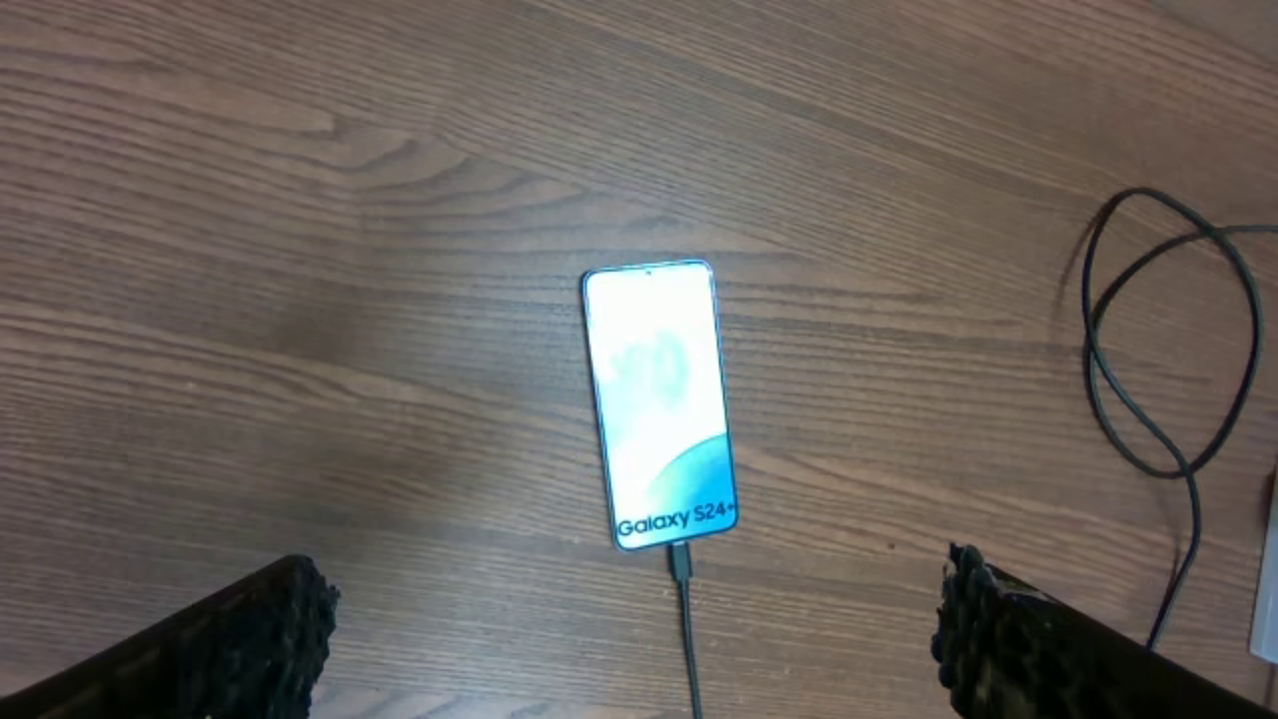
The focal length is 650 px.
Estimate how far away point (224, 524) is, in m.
0.31
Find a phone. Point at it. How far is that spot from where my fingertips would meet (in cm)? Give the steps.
Where the fingertips would meet: at (634, 590), depth: about 9.5 cm
Phone: at (649, 300), depth: about 36.0 cm
Forward = object depth - fingertip depth = 36.0 - 9.5 = 26.5 cm
Right of the fingertips: about 0.6 cm
Down from the fingertips: about -6.7 cm
Total distance = sqrt(forward^2 + right^2 + down^2) = sqrt(26.5^2 + 0.6^2 + (-6.7)^2) = 27.3 cm
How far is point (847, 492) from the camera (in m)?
0.41
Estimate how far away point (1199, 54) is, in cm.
48.3
